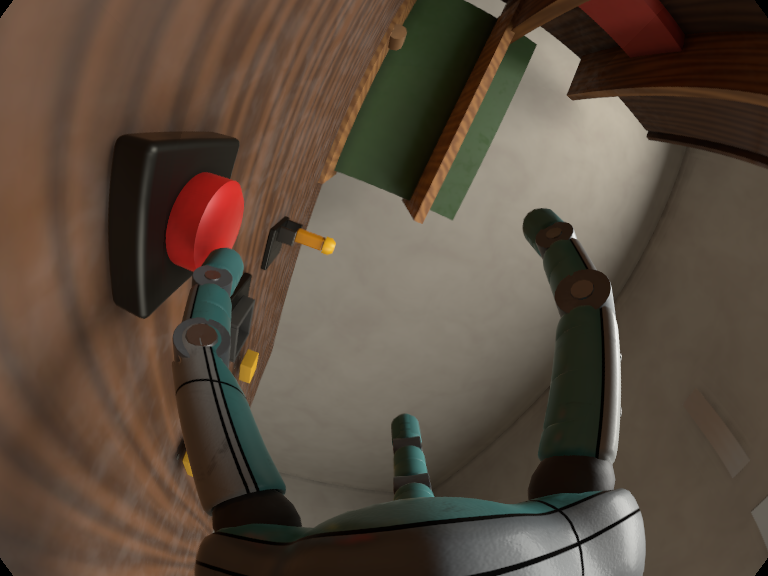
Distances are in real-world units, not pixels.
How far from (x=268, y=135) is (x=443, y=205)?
0.86 m

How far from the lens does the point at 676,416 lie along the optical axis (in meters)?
1.05

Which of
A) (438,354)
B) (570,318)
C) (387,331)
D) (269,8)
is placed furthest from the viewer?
(438,354)

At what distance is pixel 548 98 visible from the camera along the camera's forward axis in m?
1.24

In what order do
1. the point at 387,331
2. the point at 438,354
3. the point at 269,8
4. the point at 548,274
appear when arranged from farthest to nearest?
1. the point at 438,354
2. the point at 387,331
3. the point at 269,8
4. the point at 548,274

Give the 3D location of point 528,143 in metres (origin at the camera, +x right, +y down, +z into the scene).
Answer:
(0.863, -0.863, 1.386)

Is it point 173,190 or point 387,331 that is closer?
point 173,190

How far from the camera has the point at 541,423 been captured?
2.29 m

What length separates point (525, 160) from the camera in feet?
4.71

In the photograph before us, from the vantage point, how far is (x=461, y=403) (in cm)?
239.2

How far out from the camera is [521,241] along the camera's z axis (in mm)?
1682

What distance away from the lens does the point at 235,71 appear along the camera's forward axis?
0.13 metres

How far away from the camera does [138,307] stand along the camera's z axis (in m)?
0.10

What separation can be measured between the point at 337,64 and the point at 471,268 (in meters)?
1.56

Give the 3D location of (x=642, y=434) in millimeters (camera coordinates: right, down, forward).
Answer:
(1910, 1083, 1260)

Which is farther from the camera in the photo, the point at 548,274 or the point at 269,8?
the point at 269,8

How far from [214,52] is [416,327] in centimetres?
192.5

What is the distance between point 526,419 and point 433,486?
1866mm

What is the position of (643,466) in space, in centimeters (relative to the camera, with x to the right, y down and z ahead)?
(187.1, 128.7, 111.9)

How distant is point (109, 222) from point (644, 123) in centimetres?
190.0

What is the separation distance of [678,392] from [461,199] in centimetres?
207.8

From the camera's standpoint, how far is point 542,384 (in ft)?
7.80
